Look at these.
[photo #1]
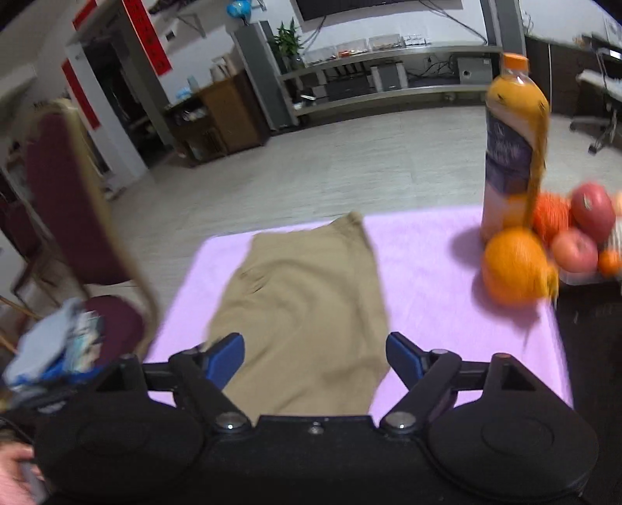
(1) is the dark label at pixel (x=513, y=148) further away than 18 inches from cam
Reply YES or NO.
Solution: NO
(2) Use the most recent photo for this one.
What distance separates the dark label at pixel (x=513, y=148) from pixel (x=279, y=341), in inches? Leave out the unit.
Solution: 16.0
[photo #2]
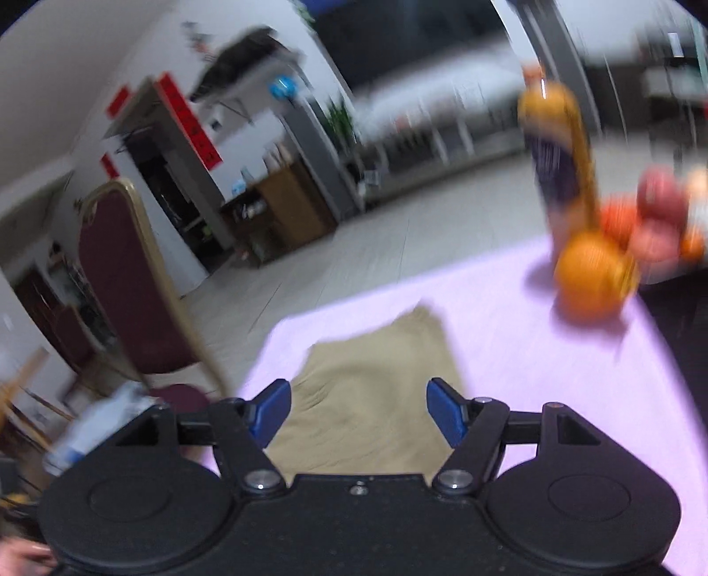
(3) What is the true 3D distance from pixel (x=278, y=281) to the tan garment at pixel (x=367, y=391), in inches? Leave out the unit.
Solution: 75.8
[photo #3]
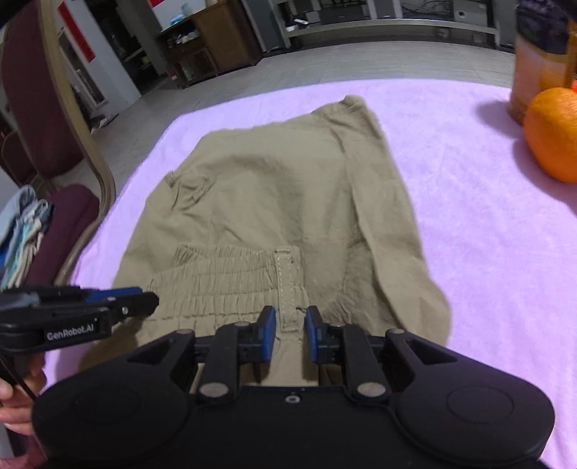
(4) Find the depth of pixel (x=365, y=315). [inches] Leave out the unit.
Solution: 6.4
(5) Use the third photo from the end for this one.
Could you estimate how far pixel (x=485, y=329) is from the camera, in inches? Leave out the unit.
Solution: 13.3
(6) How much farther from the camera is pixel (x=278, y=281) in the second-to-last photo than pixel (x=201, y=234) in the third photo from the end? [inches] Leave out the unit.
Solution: 28.5
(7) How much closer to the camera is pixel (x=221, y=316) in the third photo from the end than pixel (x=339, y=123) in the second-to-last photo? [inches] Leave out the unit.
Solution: 65.4
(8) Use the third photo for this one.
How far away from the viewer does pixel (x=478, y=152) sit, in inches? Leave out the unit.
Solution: 9.2
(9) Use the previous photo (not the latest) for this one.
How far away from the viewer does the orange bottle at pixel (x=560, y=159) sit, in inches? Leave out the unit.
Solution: 13.0
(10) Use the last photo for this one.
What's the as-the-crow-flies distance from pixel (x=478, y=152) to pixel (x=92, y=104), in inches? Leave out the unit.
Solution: 168.8
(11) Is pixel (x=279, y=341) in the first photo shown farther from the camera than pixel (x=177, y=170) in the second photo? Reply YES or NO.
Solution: NO
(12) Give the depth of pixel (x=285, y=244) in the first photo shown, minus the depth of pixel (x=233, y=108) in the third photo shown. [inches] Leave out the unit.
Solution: 4.2
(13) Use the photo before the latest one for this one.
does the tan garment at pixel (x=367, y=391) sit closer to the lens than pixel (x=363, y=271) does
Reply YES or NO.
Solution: YES
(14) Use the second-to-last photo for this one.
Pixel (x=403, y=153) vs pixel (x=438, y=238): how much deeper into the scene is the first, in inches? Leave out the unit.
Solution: 22.6
